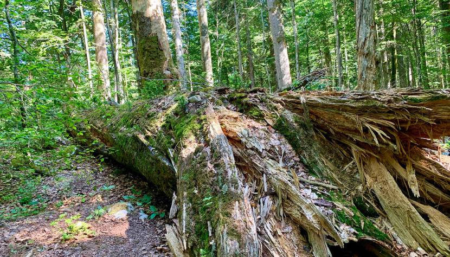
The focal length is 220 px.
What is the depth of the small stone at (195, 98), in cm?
399.6
